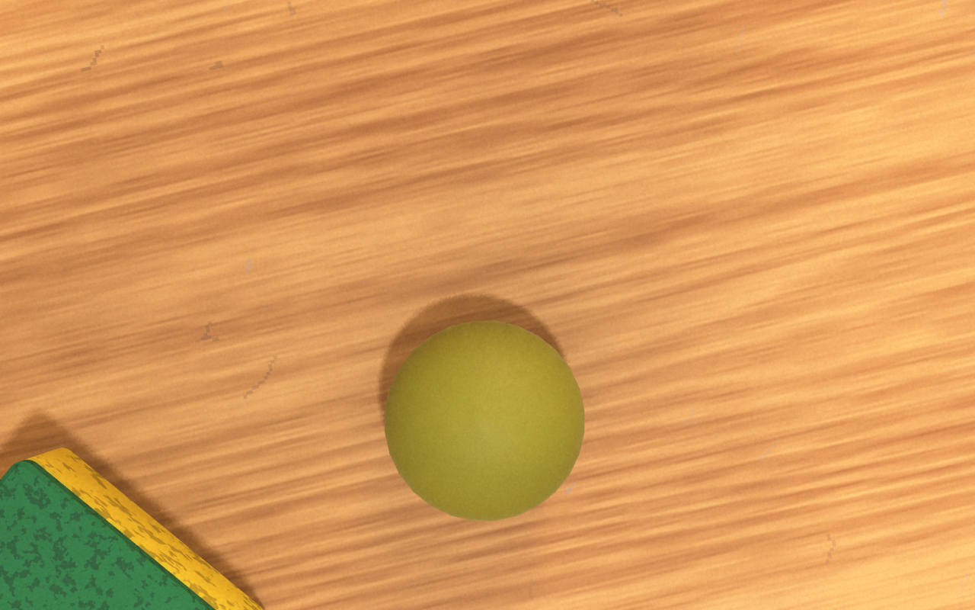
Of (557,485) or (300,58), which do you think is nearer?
(557,485)

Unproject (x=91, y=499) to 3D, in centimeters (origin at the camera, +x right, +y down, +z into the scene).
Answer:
(-7.8, 3.8, 36.4)

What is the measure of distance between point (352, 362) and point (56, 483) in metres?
0.068

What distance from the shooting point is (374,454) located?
390 mm

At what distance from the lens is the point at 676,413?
0.390 meters

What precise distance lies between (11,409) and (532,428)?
0.376 feet

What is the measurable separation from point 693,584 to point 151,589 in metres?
0.113

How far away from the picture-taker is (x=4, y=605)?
0.353 meters

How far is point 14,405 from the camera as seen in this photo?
0.390 meters

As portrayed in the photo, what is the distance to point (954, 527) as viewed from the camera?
1.278 feet

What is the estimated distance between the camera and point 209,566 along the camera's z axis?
38.6cm

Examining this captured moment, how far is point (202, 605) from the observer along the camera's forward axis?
1.162 feet

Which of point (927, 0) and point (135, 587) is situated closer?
point (135, 587)

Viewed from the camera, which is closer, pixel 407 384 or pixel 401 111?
pixel 407 384

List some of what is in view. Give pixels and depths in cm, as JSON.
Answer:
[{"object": "ball", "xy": [484, 420], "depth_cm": 35.0}]

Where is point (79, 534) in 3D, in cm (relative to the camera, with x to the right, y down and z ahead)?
(-7.8, 4.4, 35.3)

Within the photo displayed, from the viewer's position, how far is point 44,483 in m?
0.353

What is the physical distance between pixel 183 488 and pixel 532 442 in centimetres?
8.2
